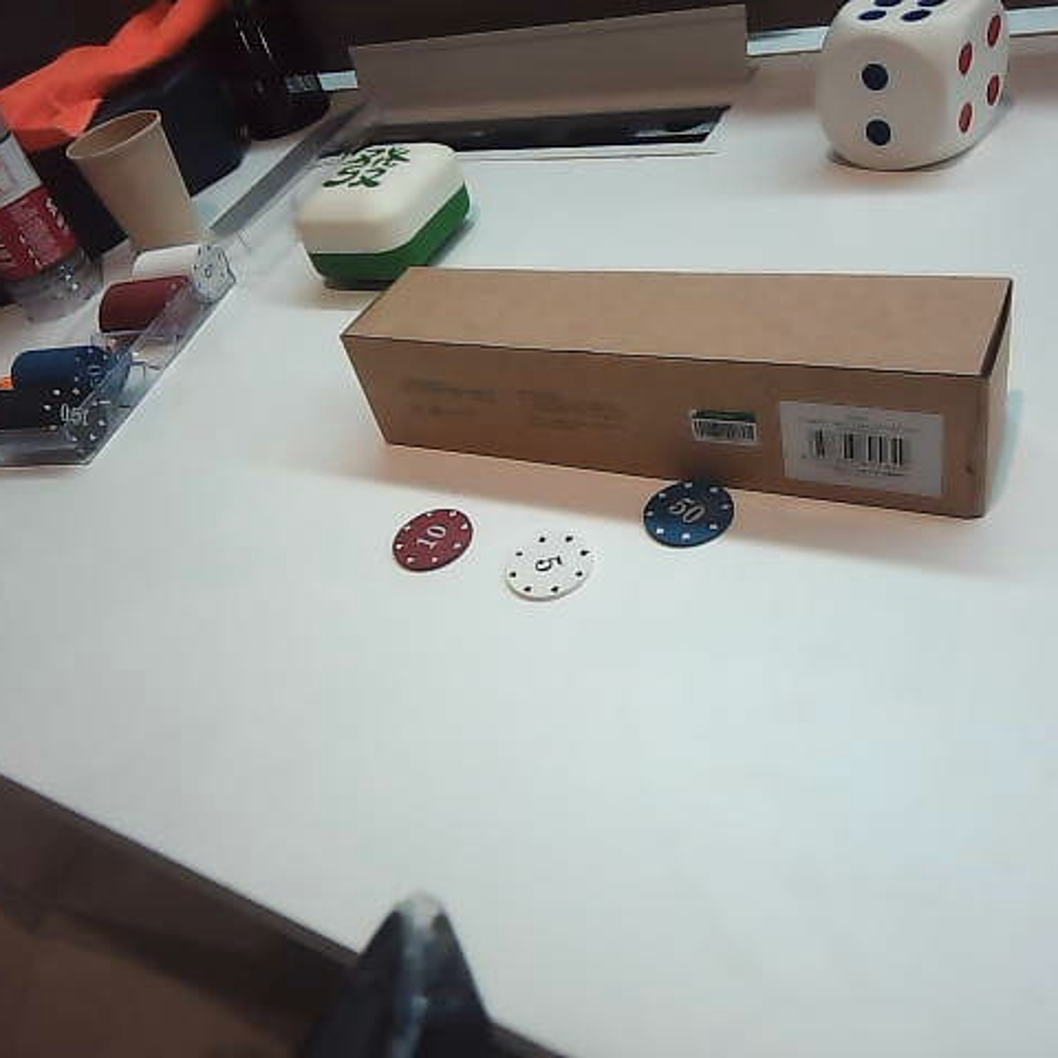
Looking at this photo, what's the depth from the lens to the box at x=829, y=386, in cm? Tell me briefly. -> I'd say 38 cm.
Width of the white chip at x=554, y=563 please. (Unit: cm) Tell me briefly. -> It measures about 4 cm.
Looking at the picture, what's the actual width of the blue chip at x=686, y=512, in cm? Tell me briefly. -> roughly 4 cm
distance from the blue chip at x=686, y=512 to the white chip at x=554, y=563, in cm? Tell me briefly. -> Best guess: 6 cm.
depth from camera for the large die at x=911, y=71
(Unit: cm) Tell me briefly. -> Roughly 54 cm from the viewpoint.
